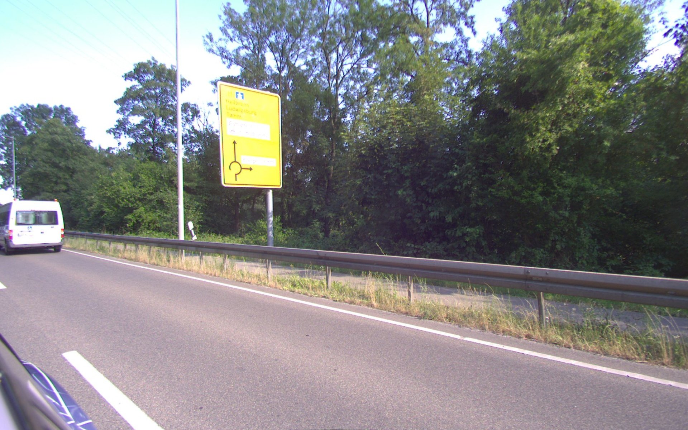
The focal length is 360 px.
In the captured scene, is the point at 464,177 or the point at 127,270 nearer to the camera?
the point at 464,177

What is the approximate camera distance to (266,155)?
12.8 meters

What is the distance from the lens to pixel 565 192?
801cm

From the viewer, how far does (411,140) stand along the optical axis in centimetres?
982

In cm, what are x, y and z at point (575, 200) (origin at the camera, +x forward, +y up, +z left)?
(746, 28, -494)

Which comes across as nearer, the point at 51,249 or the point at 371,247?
the point at 371,247

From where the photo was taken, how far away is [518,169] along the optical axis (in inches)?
313

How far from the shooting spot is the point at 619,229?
909 centimetres

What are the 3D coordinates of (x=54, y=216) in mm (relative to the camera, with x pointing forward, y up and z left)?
(13967, -97, 11095)

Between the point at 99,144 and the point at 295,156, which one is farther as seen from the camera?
the point at 99,144

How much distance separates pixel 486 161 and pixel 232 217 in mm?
28181

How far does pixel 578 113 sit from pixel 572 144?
671mm

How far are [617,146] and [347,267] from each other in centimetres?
634

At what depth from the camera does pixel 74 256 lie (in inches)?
579

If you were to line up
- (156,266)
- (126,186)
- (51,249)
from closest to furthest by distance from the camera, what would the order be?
(156,266), (51,249), (126,186)

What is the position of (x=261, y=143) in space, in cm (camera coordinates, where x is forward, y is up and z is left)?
(1266, 242, 273)

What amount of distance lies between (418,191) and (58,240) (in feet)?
45.5

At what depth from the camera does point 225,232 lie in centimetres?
3573

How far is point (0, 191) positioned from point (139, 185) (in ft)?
179

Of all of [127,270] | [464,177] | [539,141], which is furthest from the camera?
[127,270]

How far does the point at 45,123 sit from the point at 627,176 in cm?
6745

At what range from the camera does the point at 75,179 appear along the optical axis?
44.9 meters

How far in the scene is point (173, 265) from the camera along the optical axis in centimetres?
1150
